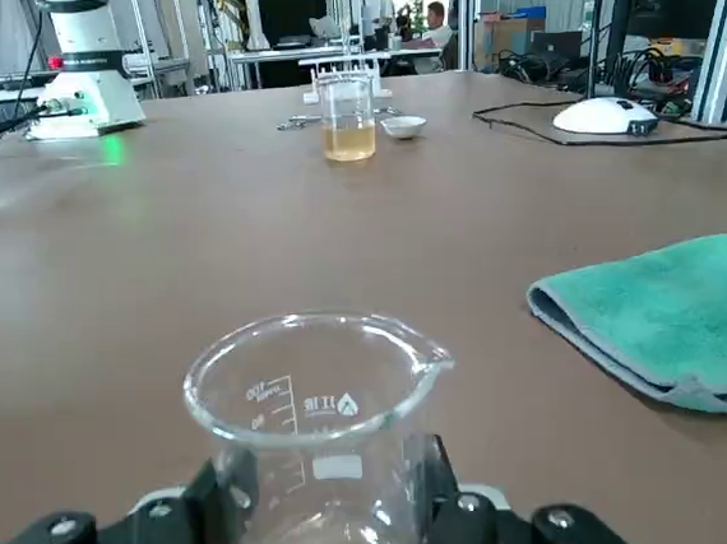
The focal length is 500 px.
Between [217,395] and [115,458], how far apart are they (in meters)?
0.106

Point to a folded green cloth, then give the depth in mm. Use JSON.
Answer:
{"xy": [667, 308], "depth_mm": 249}

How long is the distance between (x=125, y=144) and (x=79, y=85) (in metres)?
0.224

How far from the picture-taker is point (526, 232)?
15.39 inches

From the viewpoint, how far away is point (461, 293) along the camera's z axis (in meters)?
0.308

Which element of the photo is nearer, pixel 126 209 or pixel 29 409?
pixel 29 409

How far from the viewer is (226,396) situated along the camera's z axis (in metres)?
0.133

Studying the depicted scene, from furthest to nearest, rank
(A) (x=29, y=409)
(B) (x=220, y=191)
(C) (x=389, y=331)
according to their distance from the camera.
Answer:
(B) (x=220, y=191) → (A) (x=29, y=409) → (C) (x=389, y=331)

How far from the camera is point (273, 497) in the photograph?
11.5cm

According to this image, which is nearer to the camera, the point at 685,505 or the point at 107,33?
the point at 685,505

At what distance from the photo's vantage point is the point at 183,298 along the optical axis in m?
0.327

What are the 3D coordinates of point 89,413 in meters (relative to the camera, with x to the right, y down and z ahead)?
(-0.128, 0.066, 0.228)

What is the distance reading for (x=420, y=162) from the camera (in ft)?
2.029

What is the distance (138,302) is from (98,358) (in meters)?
0.063

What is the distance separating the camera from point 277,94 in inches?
57.57

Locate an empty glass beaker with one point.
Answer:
[318, 379]

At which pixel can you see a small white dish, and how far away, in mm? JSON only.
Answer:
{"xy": [401, 125], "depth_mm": 754}

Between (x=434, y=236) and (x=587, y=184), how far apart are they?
7.97 inches

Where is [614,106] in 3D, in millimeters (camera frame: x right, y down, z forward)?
(357, -236, 703)

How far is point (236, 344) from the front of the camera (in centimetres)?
14.0
